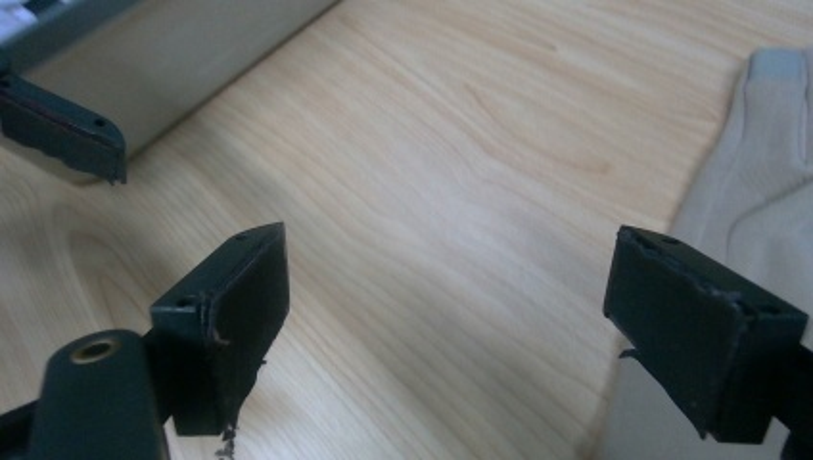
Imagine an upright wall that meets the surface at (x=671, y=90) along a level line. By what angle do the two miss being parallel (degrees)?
90

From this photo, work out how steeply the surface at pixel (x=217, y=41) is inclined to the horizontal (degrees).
85

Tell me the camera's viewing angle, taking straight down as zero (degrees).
28

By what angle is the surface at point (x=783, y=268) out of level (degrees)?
12

